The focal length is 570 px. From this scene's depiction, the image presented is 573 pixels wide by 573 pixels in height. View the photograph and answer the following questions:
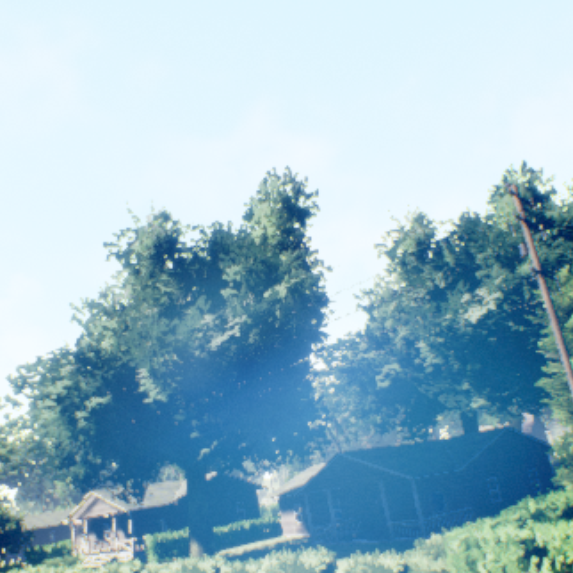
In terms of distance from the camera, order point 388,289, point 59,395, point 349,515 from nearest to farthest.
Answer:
point 59,395 → point 349,515 → point 388,289

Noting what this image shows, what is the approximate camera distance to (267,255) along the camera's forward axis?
3473cm

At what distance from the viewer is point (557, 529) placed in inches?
673

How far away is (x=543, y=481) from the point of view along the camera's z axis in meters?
40.5

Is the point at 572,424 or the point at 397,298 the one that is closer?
the point at 572,424

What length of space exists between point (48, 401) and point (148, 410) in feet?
17.9

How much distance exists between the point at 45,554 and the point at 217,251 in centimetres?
4381

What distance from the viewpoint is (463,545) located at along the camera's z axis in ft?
65.8

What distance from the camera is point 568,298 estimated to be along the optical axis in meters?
28.4

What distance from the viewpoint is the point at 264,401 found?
102ft

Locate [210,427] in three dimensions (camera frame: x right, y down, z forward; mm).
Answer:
(-4700, 8839, 33863)

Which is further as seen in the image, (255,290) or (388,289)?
(388,289)

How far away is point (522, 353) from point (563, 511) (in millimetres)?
18472

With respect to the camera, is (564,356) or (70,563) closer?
(564,356)

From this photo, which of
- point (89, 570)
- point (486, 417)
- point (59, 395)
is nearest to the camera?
point (59, 395)

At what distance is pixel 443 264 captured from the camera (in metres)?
50.5

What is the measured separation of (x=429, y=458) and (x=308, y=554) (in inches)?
627

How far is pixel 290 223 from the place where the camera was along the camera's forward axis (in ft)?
114

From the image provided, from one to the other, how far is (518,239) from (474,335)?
9.23m

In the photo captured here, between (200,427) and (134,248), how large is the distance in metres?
12.1

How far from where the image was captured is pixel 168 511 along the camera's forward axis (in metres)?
50.0

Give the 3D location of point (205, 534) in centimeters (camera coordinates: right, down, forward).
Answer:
(-527, 1614, 3486)

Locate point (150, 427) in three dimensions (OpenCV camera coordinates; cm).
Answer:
(-816, 858, 3273)
